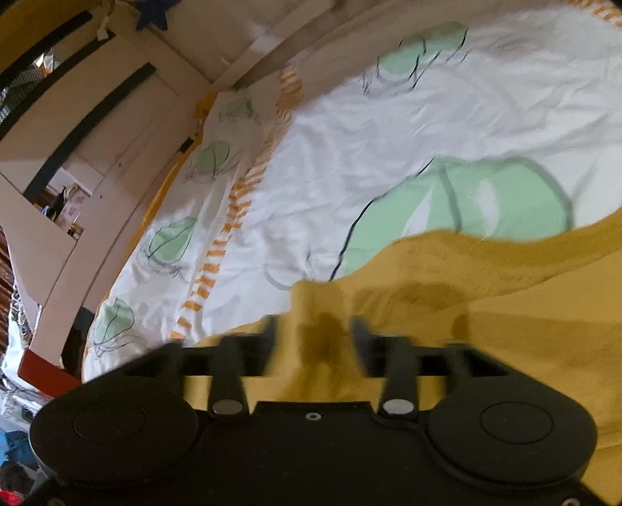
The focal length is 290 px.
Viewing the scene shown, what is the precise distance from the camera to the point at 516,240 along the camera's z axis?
166 millimetres

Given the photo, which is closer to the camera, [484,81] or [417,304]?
[417,304]

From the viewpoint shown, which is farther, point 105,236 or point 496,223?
point 105,236

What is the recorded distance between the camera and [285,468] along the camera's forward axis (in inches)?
1.62

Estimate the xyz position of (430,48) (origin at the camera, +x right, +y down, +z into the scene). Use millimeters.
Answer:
(201, -370, 385)

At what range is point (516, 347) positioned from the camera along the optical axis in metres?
0.130

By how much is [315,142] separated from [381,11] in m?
0.493

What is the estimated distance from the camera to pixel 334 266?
0.280m

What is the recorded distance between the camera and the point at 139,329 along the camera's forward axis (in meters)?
0.467

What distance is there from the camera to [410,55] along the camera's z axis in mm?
422

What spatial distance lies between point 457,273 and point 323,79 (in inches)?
26.19

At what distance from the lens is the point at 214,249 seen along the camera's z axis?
50.2 cm

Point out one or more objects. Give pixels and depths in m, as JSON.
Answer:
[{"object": "yellow garment", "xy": [505, 311], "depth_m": 0.146}]

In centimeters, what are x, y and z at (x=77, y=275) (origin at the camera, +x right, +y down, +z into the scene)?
(-68.9, 4.8, 62.8)

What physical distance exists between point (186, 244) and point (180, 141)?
0.516m

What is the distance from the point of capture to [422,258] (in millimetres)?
215

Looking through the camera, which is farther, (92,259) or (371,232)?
(92,259)

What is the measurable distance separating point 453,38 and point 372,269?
444 mm
